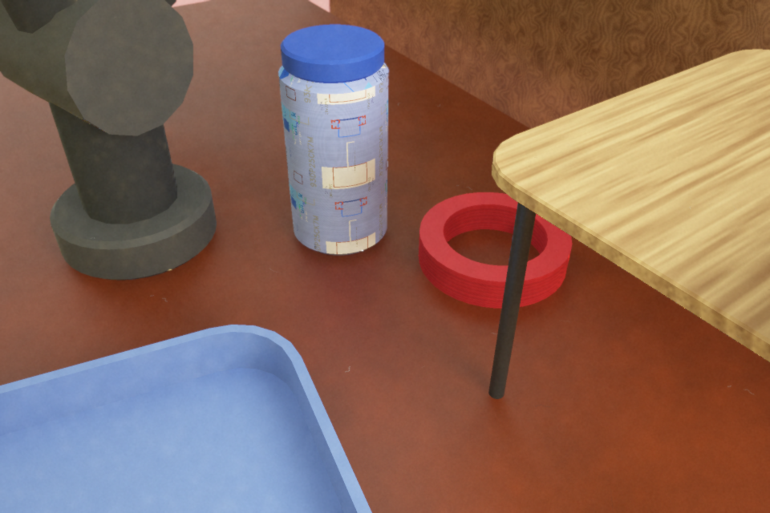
Figure out whether the surface at column 213, row 466 or the jar at column 336, row 136 is nearer the camera.
the surface at column 213, row 466

Is the surface at column 459, row 461 at a shallower depth than the surface at column 467, row 228?
yes

Which of these two is further from the camera: the surface at column 433, row 143, the surface at column 579, row 193?
the surface at column 433, row 143

What depth does the camera see the surface at column 718, row 94 at, in centimeters?
35.6 centimetres

how far away is the jar at column 336, row 136 from the surface at column 579, row 193
[centimeters]
20.2 centimetres

Find the real distance, not the image one, between the surface at column 718, row 94 and the surface at column 433, row 143. [centimeters]
31.9 centimetres

How far do you reckon the surface at column 213, row 466 is from the surface at column 467, row 228, in centimeters?
26.9 centimetres

